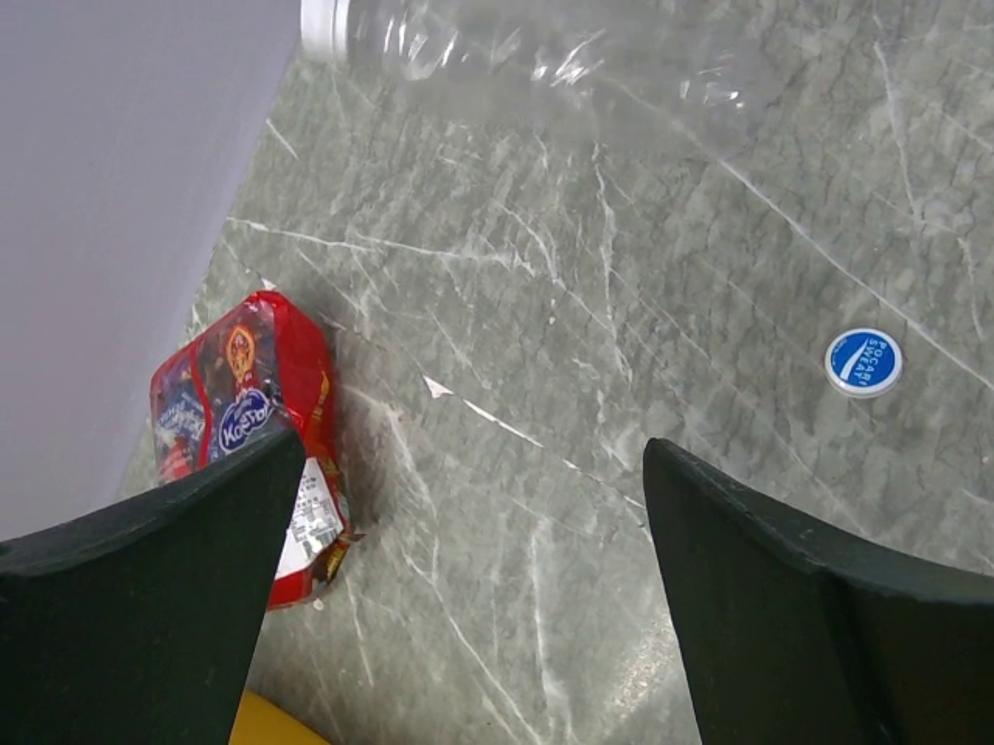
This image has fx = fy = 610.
1. A gripper sweeps horizontally across the image from the right edge to the left edge. Which does it pass first, the blue cap @ (864,363) or the red snack packet @ (253,376)?
the blue cap
2. If a tracker's offset is estimated x minus true x (rightward positive), and it put the estimate on the bottle @ (615,73) when the truth was the blue cap @ (864,363), is the offset positive or negative?
negative
3. Relative to the red snack packet @ (253,376), does the blue cap @ (864,363) belong to the background or the foreground of the shot?
the foreground
4. Trimming the image from the top edge downward, which of the red snack packet @ (253,376) or the bottle @ (615,73) stays visible longer?
the red snack packet
5. On a centred gripper, which side is a bumper pad against the red snack packet @ (253,376) least needed, left or right?
right
6. If the blue cap @ (864,363) and the red snack packet @ (253,376) swapped places, would the blue cap @ (864,363) end up farther from the camera than it is now?
yes
